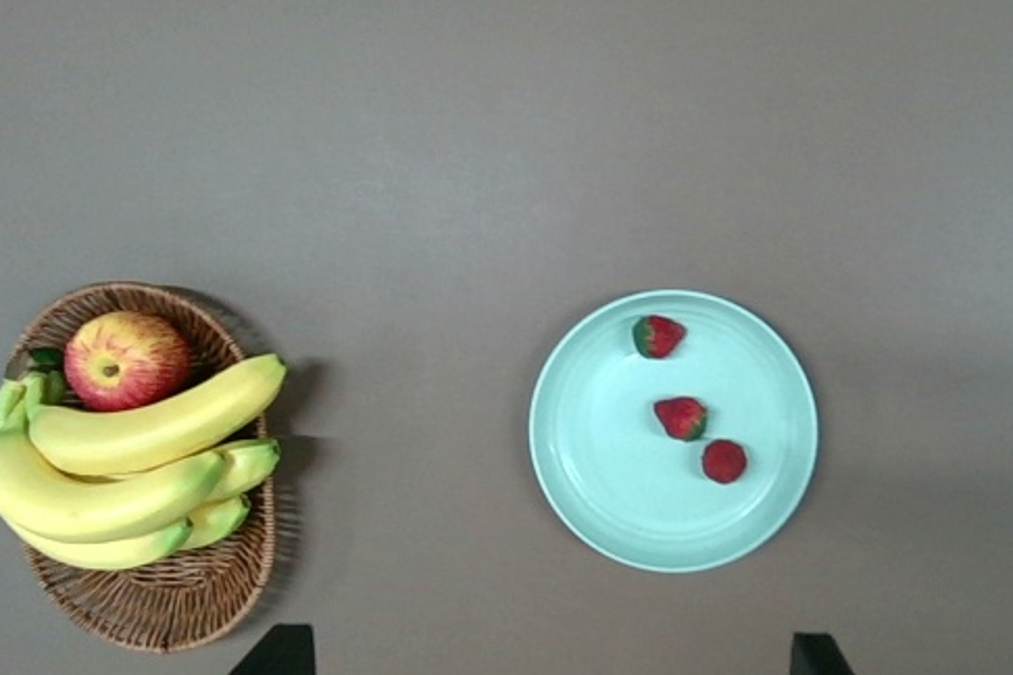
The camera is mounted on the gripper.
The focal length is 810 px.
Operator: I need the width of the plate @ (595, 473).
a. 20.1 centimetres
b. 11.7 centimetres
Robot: a. 20.1 centimetres
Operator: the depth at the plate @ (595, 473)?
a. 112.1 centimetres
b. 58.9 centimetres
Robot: b. 58.9 centimetres
